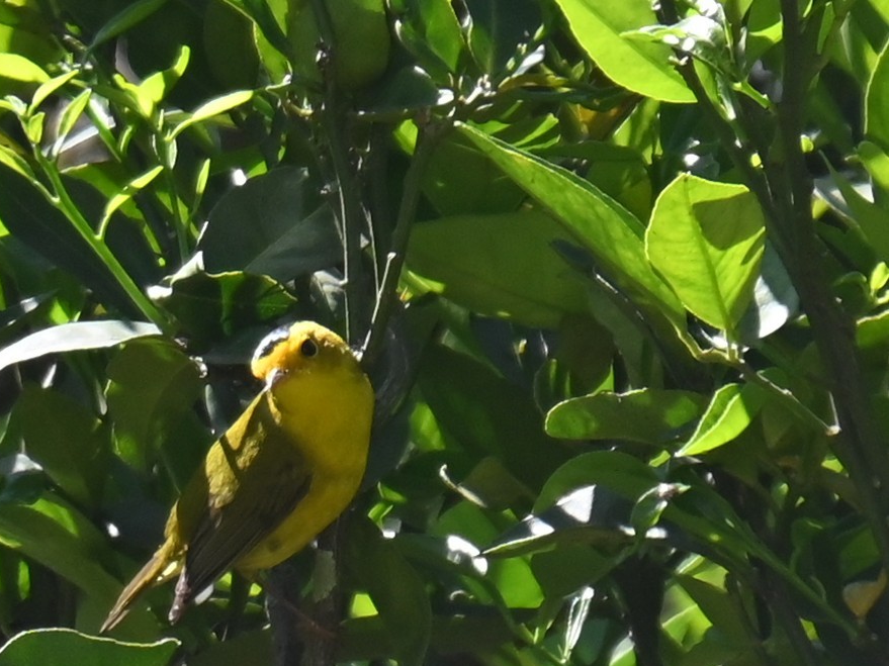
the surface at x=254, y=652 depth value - 0.661m
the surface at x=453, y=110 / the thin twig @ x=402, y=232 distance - 0.036m
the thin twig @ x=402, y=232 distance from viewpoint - 0.604m
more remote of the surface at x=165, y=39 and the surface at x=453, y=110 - the surface at x=165, y=39
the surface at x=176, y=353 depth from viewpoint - 0.654m
